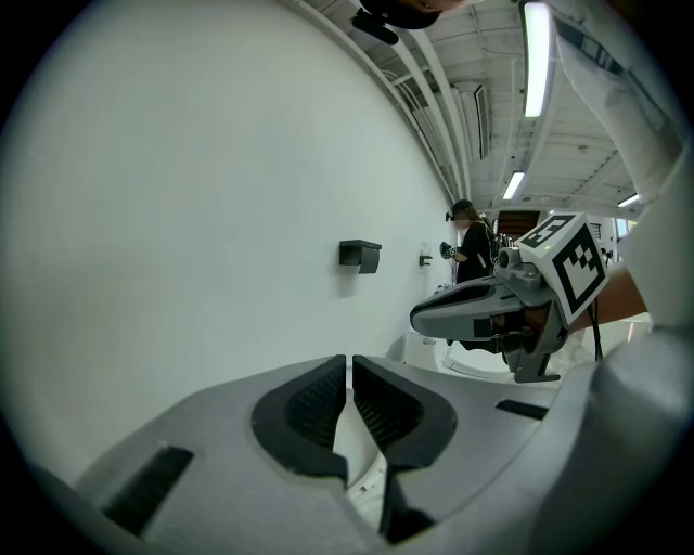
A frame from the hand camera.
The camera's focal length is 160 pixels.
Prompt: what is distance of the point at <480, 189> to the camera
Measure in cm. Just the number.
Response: 292.4

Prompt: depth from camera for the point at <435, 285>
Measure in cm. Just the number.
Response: 215.9

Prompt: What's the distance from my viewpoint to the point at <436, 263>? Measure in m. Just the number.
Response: 2.127

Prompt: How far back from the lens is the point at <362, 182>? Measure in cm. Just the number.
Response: 76.4

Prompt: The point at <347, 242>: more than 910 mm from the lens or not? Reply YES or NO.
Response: NO

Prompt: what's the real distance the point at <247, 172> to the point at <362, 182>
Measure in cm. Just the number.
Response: 56.2

